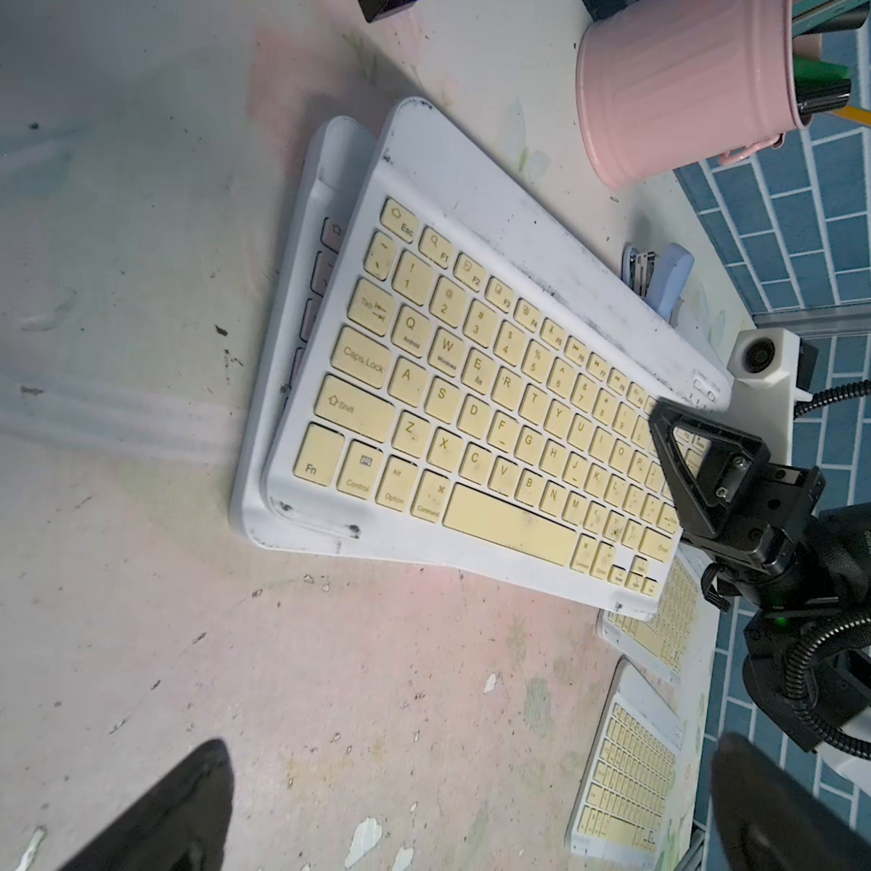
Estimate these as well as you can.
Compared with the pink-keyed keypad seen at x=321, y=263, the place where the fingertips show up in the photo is lower.
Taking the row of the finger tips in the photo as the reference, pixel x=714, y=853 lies below it.
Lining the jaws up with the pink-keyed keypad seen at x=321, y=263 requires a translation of 0.05 m left and 0.07 m up.
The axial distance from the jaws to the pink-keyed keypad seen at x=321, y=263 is 0.13 m.
